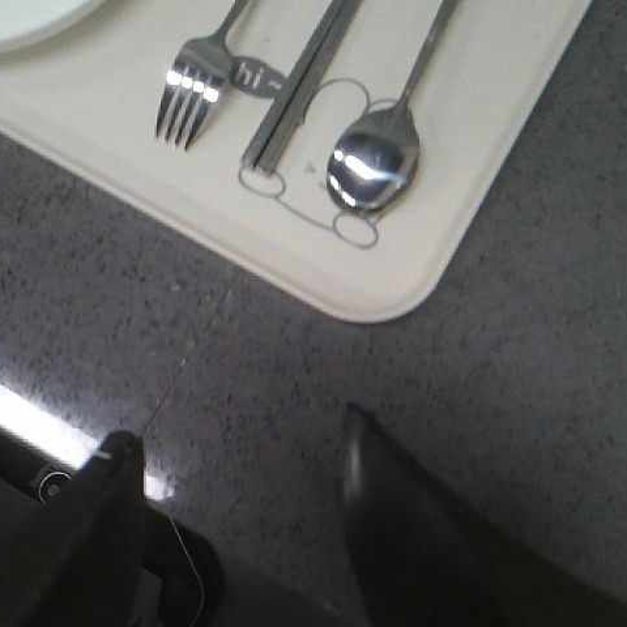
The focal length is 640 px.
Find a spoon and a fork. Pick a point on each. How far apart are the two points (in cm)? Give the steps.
Spoon: pixel (374, 160), depth ≈ 27.8 cm
Fork: pixel (200, 72), depth ≈ 28.3 cm
Difference across the image ≈ 8.5 cm
Depth difference = 28.3 - 27.8 = 0.5 cm
Total distance = √(difference across the image² + depth difference²) = √(8.5² + 0.5²) = 8.5 cm
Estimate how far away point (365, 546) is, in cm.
10.2
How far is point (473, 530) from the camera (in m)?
0.08
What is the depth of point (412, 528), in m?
0.08
